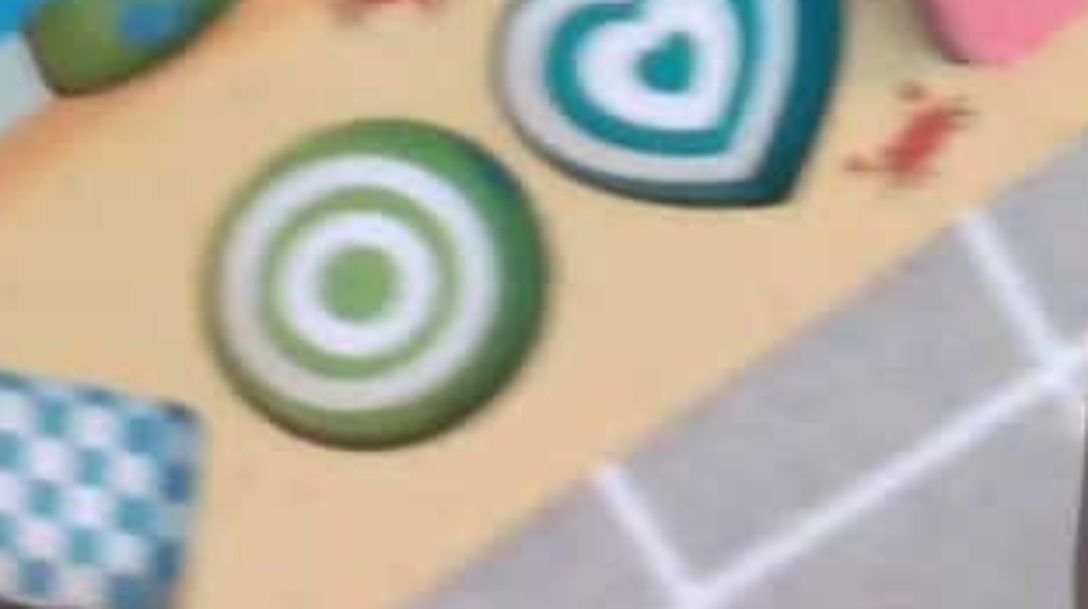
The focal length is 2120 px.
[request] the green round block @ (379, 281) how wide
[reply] ~3.5 centimeters
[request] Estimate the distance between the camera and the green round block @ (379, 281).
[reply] ~22.1 centimeters
